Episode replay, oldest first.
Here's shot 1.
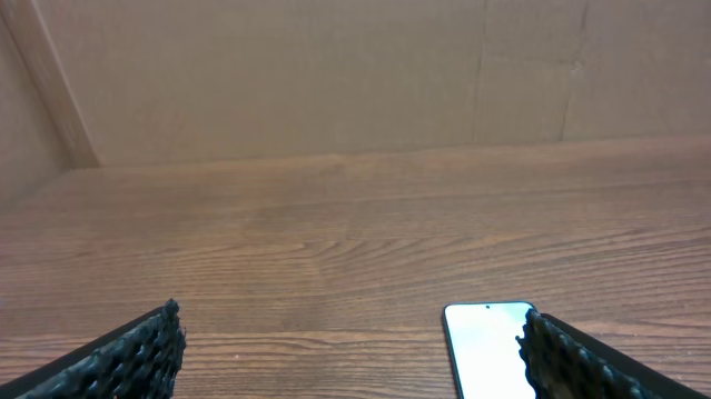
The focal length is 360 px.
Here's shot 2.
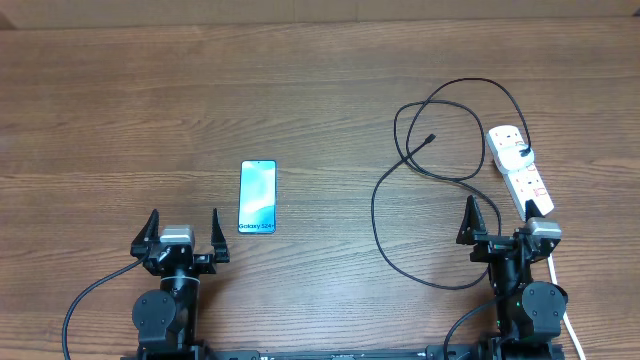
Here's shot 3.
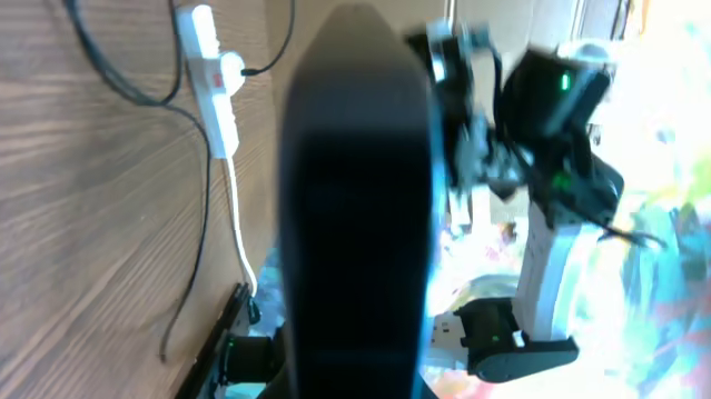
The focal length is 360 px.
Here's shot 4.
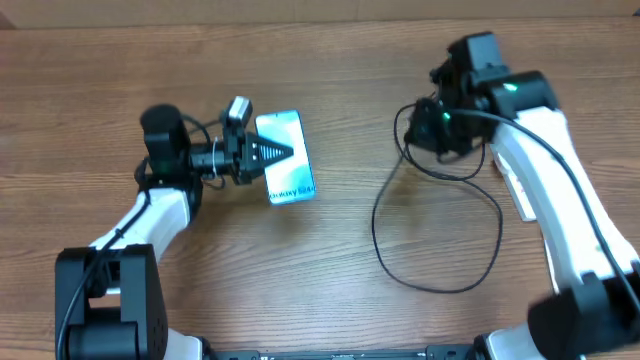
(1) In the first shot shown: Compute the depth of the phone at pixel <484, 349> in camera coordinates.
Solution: 27.6cm
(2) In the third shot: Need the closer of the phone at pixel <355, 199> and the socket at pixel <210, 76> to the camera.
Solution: The phone
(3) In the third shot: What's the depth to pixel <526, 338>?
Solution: 43.5cm
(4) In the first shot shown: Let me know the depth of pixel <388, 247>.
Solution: 39.5cm
